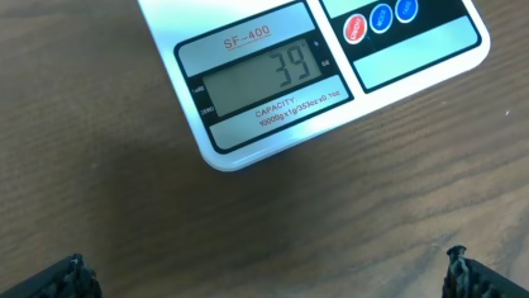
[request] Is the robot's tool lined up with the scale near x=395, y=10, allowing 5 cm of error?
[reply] no
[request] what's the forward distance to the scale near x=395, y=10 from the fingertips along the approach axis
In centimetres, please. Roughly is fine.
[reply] 14
